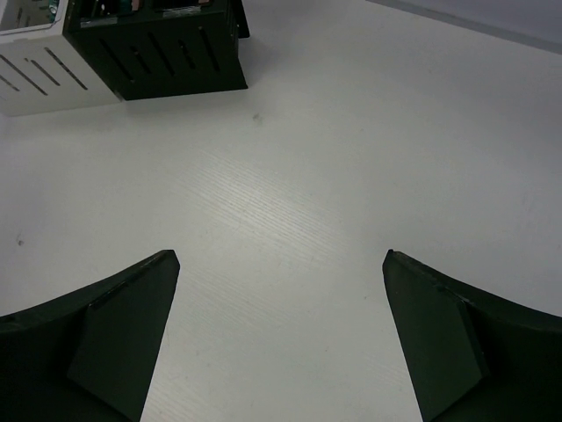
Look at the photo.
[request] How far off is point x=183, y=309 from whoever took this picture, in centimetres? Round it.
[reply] ~39 centimetres
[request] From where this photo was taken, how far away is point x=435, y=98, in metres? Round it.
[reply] ~0.45 metres
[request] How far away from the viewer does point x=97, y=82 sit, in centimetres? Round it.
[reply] ~47 centimetres
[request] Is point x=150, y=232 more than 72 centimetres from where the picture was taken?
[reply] nope
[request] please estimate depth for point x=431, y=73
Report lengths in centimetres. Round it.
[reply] ~46 centimetres
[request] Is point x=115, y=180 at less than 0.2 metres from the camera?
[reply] nope
